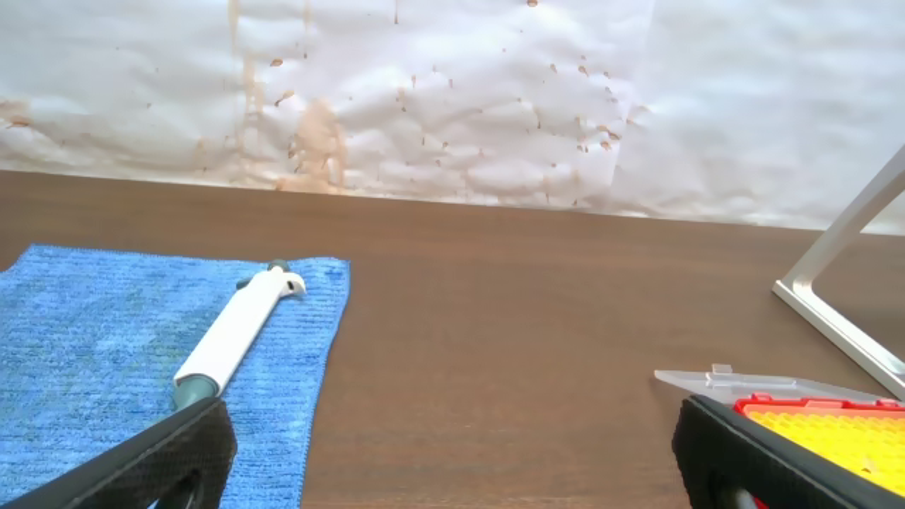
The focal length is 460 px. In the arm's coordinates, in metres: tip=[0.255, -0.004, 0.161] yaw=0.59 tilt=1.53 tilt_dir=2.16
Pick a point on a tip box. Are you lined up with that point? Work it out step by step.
Tip box: at (813, 422)
Going straight down, the gripper lands: below the image
Offset right in the image ≈ 0.217 m
Offset up in the image ≈ 0.129 m
Image right, in the arm's axes = (cos(yaw), sin(yaw)) = (cos(0.59), sin(0.59)) = (0.831, 0.556)
Image up, in the arm's axes = (-sin(yaw), cos(yaw)) = (-0.556, 0.831)
Move = offset right × image right + offset up × image up = 0.217 × (0.831, 0.556) + 0.129 × (-0.556, 0.831) = (0.109, 0.228) m
New position = tip + move = (0.255, -0.004) + (0.109, 0.228) = (0.364, 0.224) m
Length of the move = √(0.109² + 0.228²) = 0.253 m
Lined up (within 0.02 m)? 0.253 ≥ 0.02, so no
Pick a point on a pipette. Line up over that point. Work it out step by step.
Pipette: at (234, 337)
Going straight down, the gripper lands: below the image
Offset right in the image ≈ -0.147 m
Offset up in the image ≈ 0.181 m
Image right, in the arm's axes = (cos(yaw), sin(yaw)) = (cos(0.59), sin(0.59)) = (0.831, 0.556)
Image up, in the arm's axes = (-sin(yaw), cos(yaw)) = (-0.556, 0.831)
Move = offset right × image right + offset up × image up = -0.147 × (0.831, 0.556) + 0.181 × (-0.556, 0.831) = (-0.223, 0.069) m
New position = tip + move = (0.255, -0.004) + (-0.223, 0.069) = (0.032, 0.065) m
Length of the move = √((-0.223)² + 0.069²) = 0.233 m
Lined up already (within 0.02 m)? 0.233 ≥ 0.02, so no
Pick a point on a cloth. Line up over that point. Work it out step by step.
Cloth: at (85, 340)
Going straight down, the gripper lands: below the image
Offset right in the image ≈ -0.258 m
Offset up in the image ≈ 0.177 m
Image right, in the arm's axes = (cos(yaw), sin(yaw)) = (cos(0.59), sin(0.59)) = (0.831, 0.556)
Image up, in the arm's axes = (-sin(yaw), cos(yaw)) = (-0.556, 0.831)
Move = offset right × image right + offset up × image up = -0.258 × (0.831, 0.556) + 0.177 × (-0.556, 0.831) = (-0.313, 0.004) m
New position = tip + move = (0.255, -0.004) + (-0.313, 0.004) = (-0.058, 0.000) m
Length of the move = √((-0.313)² + 0.004²) = 0.313 m
Lined up already (within 0.02 m)? 0.313 ≥ 0.02, so no
